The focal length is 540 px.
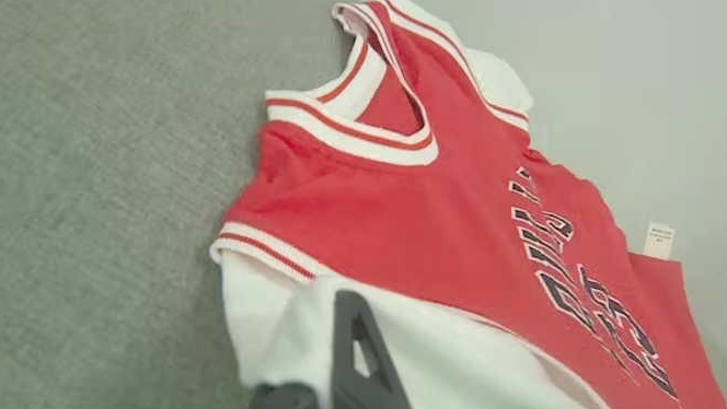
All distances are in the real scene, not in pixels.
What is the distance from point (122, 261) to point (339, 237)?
83 millimetres

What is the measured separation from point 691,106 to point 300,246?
2.013 ft

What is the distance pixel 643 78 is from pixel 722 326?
0.457m

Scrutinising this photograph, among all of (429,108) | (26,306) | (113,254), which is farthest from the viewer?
(429,108)

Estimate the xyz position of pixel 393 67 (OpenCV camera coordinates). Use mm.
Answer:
(17, -78, 328)

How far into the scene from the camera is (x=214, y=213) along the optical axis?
0.175m

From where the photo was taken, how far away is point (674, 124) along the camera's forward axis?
25.81 inches

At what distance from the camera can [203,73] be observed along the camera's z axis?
21.2 centimetres

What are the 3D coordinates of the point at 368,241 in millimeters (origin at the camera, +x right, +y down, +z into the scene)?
(2, 15, 209)

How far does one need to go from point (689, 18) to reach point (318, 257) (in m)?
0.572

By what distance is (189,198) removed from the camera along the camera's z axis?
172 millimetres

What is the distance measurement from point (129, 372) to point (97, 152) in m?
0.069

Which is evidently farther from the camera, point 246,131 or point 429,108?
point 429,108

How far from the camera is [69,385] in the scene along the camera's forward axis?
0.119m

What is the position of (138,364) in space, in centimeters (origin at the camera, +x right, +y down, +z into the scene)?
(-6.0, 4.2, 13.2)

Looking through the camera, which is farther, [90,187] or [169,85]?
[169,85]

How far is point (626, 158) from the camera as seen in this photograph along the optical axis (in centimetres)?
68.2

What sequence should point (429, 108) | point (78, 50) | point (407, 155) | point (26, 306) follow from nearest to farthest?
point (26, 306)
point (78, 50)
point (407, 155)
point (429, 108)

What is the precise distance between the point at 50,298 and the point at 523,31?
57.5 cm

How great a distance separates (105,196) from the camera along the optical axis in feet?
0.500

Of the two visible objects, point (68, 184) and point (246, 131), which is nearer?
point (68, 184)

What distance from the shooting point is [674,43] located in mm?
607

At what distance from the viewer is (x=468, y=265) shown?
0.769ft
